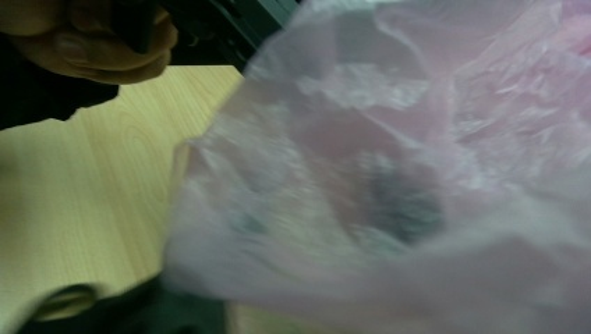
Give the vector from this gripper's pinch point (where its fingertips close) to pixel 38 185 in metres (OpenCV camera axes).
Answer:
(-0.243, 0.011, 0.162)

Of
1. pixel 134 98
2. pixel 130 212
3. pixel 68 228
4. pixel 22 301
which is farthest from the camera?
pixel 134 98

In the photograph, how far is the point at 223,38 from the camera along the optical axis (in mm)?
70

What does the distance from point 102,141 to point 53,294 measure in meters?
0.174

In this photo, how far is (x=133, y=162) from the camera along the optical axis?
1.073 ft

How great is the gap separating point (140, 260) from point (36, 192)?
0.117 m

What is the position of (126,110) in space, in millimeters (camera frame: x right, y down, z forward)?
(-215, -72, 384)

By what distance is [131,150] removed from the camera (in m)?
0.338

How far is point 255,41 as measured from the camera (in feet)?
0.222

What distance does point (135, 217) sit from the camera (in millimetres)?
280

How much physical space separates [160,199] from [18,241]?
0.109m

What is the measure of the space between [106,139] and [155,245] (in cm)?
15.2

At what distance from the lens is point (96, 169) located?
12.05 inches

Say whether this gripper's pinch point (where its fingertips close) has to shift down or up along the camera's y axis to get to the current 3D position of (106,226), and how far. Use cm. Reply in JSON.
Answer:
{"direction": "down", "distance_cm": 4.6}

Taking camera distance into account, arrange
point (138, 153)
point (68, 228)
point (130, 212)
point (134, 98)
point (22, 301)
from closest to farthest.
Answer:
point (22, 301) < point (68, 228) < point (130, 212) < point (138, 153) < point (134, 98)

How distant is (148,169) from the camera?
32.6cm

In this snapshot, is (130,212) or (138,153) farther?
(138,153)

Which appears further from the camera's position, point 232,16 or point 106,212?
point 106,212

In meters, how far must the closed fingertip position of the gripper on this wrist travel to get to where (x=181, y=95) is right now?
0.391

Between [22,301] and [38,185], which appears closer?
[22,301]

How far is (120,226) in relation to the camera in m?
0.269

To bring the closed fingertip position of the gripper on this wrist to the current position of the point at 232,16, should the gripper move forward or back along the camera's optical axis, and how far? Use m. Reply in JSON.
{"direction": "back", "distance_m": 0.044}

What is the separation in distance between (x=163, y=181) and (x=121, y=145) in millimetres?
71

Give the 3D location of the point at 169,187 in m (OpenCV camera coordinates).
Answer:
(-0.131, 0.021, 0.316)

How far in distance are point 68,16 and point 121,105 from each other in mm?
339

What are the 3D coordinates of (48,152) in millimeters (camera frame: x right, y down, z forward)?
(-249, -15, 303)

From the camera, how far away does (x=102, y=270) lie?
238 mm
